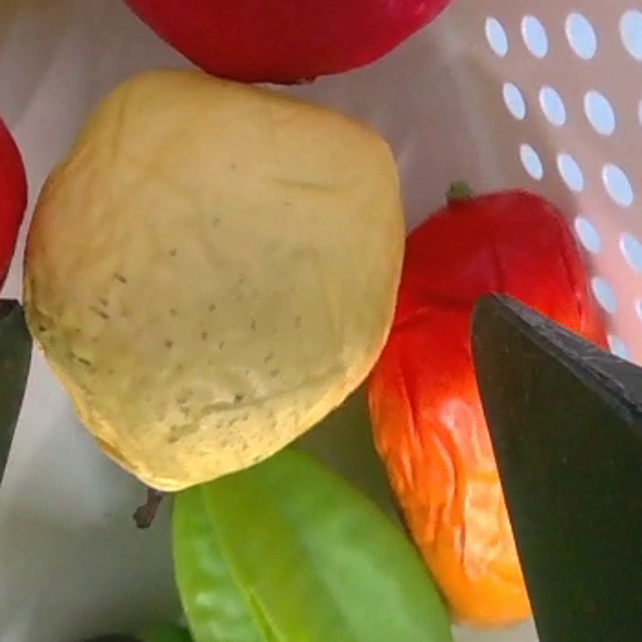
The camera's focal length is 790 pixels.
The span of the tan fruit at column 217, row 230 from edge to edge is 6 centimeters.
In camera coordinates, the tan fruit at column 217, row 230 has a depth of 13 centimeters.
